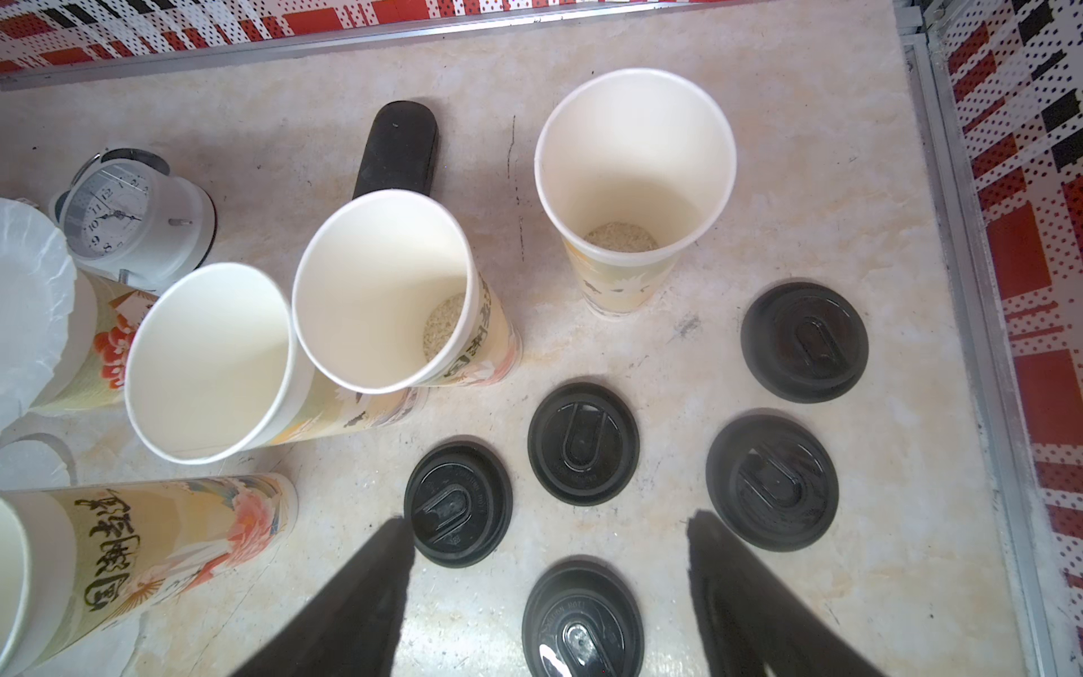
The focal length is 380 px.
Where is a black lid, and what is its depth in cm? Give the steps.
Pixel: (802, 330)
Edges: (804, 282), (804, 402)
Apparent size = 402 - 282 = 120 px
Real size ≈ 8.9 cm
Distance from the camera = focal length × real size / apparent size = 380 × 8.9 / 120 = 28.2 cm
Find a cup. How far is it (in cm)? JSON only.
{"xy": [389, 259], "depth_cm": 21.7}
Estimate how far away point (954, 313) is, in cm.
30.1
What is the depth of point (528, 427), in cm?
32.3
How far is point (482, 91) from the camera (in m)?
0.398
